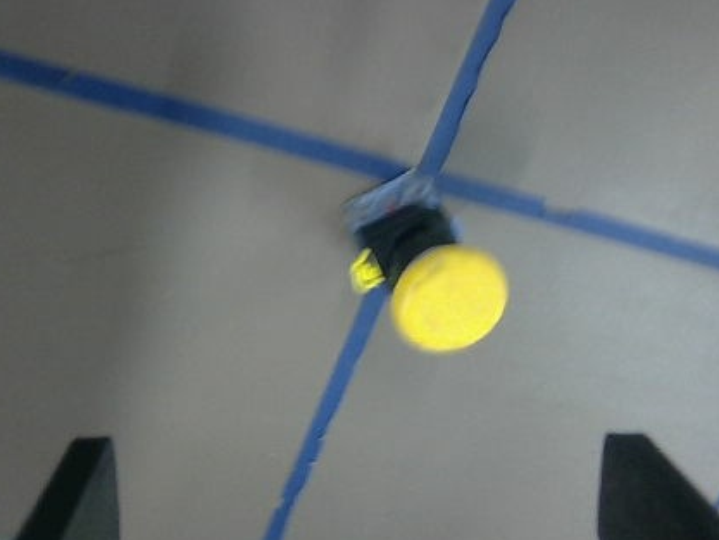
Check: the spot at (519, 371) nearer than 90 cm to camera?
yes
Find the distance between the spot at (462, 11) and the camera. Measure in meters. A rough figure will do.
0.33 m
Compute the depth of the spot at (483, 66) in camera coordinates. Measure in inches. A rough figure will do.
13 in
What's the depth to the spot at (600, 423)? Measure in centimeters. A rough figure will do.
43 cm
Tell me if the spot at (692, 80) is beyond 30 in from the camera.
no
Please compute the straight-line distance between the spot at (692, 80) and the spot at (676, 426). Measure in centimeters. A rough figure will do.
19 cm
